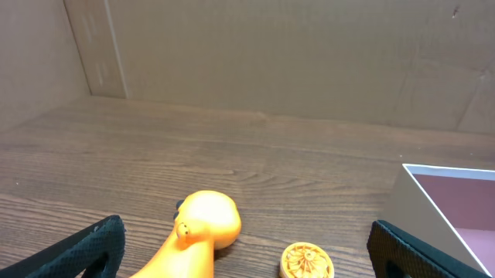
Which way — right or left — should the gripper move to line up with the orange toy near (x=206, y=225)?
left
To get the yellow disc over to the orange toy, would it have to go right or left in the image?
left
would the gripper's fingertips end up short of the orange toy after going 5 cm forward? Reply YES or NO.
YES
